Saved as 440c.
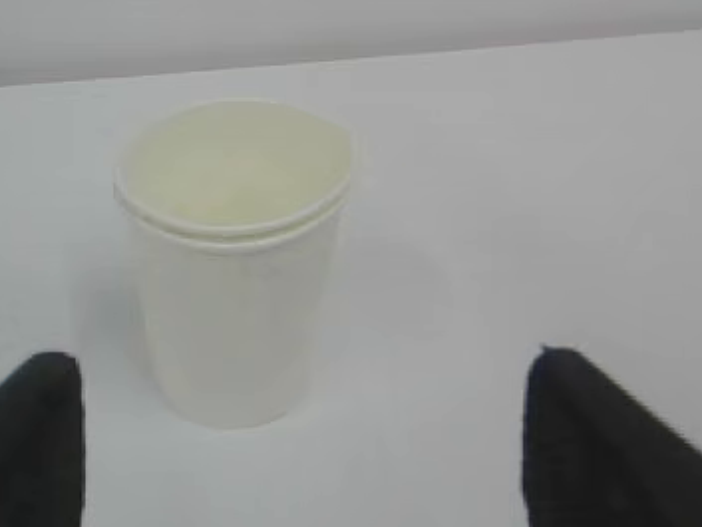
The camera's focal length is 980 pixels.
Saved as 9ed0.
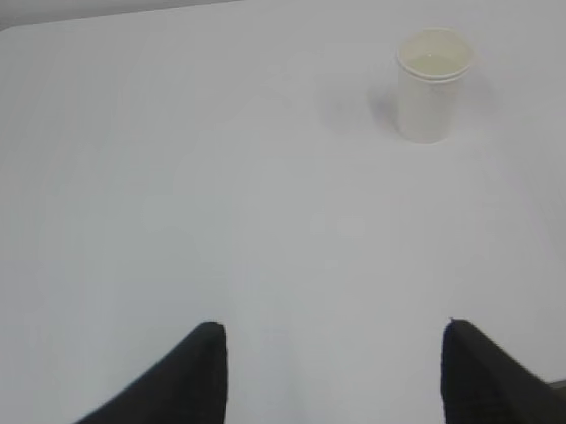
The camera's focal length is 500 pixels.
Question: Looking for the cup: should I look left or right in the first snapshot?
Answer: left

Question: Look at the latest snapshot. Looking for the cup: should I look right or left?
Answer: right

